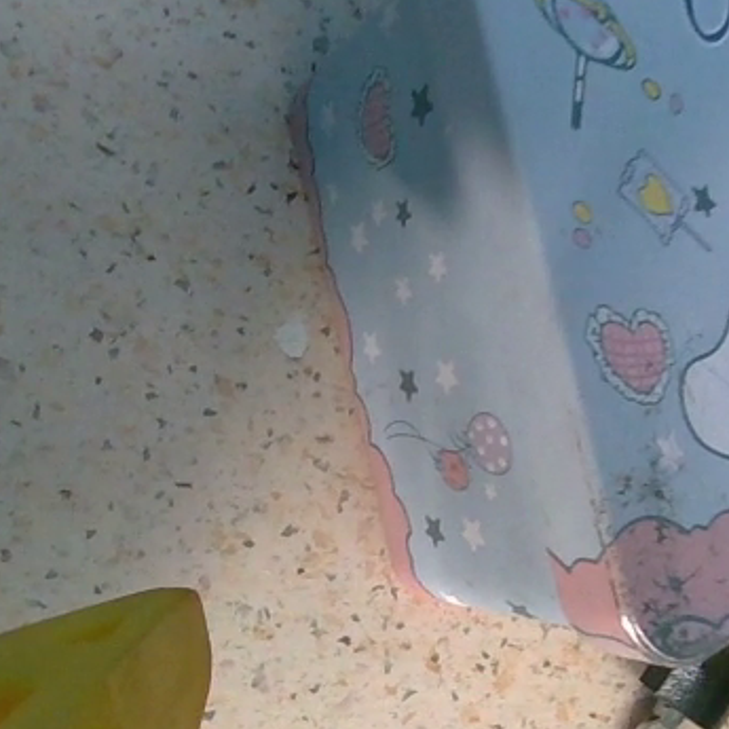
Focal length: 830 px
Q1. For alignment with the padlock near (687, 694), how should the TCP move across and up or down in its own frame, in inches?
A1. It's 2.2 in right and 4.2 in down in the gripper's frame.

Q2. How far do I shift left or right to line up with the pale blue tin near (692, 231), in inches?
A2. Best guess: 1.5 in right.

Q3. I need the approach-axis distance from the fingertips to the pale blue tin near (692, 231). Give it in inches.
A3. About 2.8 in.

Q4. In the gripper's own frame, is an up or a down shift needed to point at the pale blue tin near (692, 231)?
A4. You'd move up.

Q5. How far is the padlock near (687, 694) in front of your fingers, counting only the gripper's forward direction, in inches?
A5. 3.2 in.

